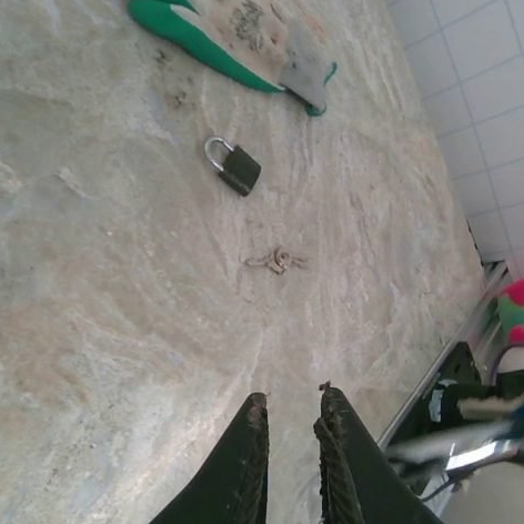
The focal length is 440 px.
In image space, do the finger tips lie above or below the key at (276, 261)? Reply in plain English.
The finger tips appear below the key at (276, 261) in the photo.
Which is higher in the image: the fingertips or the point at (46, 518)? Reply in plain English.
The fingertips are higher in the image.
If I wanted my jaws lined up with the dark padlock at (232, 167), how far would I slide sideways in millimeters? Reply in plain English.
The side offset from the fingertips to the dark padlock at (232, 167) works out to 47 millimeters left.
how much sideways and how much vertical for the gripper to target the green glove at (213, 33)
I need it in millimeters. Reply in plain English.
For a straight-on approach to the green glove at (213, 33), shift the end effector 62 millimeters left and 77 millimeters up.
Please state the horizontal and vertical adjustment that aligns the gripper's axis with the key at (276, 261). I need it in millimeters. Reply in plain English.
In the gripper's own frame, pointing the fingers straight at the key at (276, 261) calls for a shift of 12 millimeters left and 96 millimeters down.
